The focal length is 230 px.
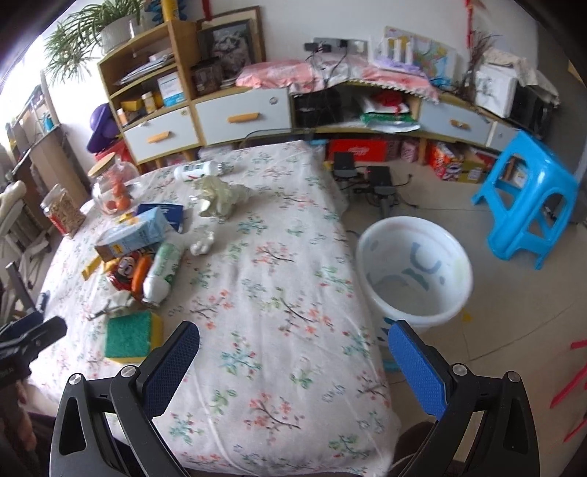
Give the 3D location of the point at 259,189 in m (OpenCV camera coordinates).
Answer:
(-0.065, -0.126, 0.398)

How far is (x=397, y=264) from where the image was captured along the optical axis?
1.415ft

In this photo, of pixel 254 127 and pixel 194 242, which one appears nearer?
pixel 194 242

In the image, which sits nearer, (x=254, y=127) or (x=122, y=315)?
(x=122, y=315)

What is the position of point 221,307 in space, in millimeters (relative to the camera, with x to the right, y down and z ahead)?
(-91, 61, 265)

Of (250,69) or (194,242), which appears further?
(250,69)

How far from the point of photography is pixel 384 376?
0.675ft

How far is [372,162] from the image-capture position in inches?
39.10

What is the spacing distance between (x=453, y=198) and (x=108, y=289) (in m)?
1.218

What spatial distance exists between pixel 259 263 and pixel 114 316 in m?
0.228

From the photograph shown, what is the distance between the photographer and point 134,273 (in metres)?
0.267

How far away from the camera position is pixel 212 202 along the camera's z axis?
331 millimetres

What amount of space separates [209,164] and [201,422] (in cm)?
44.2

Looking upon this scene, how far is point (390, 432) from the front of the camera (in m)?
0.163

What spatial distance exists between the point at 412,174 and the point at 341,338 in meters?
1.001

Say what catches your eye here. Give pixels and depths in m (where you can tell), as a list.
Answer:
- blue stool (529, 198)
- bin (414, 268): 0.420 m

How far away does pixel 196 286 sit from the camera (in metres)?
0.287

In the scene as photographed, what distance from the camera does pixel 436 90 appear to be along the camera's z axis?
65.3cm
